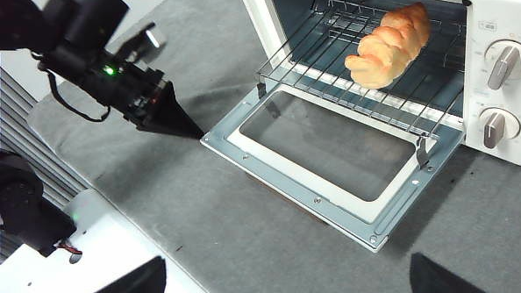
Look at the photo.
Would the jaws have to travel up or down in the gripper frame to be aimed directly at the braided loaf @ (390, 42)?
up

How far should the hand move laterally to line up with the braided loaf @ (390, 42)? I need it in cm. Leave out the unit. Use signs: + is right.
10.6

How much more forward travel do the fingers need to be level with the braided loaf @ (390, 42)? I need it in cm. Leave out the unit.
32.7

